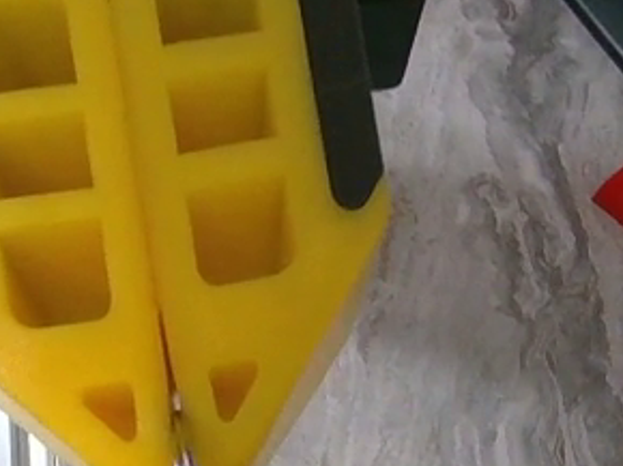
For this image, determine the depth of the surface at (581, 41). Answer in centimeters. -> 64.2
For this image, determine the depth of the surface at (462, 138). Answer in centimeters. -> 56.3
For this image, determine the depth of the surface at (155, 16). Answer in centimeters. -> 8.8
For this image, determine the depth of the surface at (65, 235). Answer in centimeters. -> 8.5
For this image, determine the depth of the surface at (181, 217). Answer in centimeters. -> 8.5
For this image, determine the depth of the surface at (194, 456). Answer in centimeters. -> 8.2
